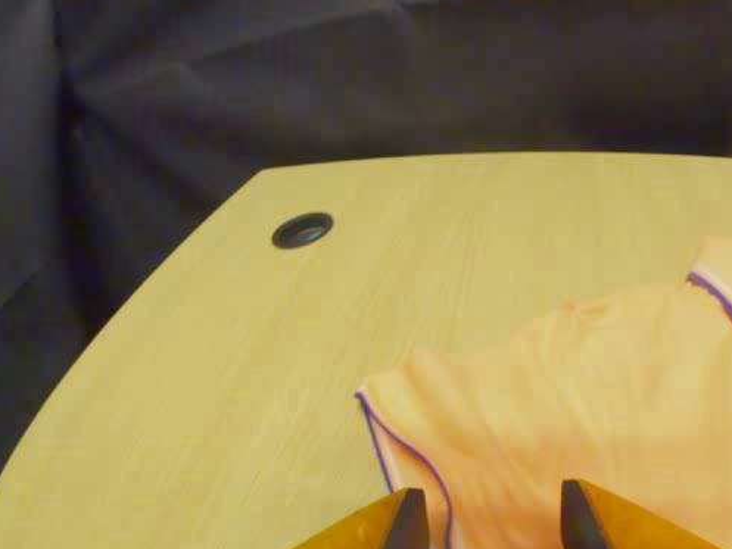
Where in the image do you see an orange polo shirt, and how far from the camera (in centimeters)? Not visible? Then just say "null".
<722, 417>, 16 cm
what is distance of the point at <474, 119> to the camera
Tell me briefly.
Its depth is about 46 cm.
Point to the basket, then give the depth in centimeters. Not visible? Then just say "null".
null
